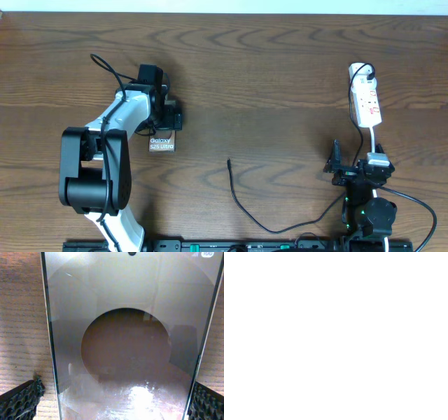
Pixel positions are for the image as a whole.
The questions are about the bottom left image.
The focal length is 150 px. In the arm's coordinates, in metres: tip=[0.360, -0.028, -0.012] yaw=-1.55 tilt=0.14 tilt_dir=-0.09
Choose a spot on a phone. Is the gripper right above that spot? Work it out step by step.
Phone: pixel (130, 346)
Where the gripper would land: (111, 389)
Error right in the picture ≈ 0.009 m
Error up in the picture ≈ 0.034 m
Picture right, in the arm's axes = (cos(yaw), sin(yaw)) = (cos(-1.55), sin(-1.55)) = (0.021, -1.000)
Picture up, in the arm's axes = (-sin(yaw), cos(yaw)) = (1.000, 0.021)
Move = error right × picture right + error up × picture up = 0.009 × (0.021, -1.000) + 0.034 × (1.000, 0.021) = (0.034, -0.008) m
New position = tip + move = (0.360, -0.028) + (0.034, -0.008) = (0.394, -0.036) m
Distance to move = √(0.034² + (-0.008)²) = 0.035 m
Lined up (within 0.02 m)? 0.035 ≥ 0.02, so no
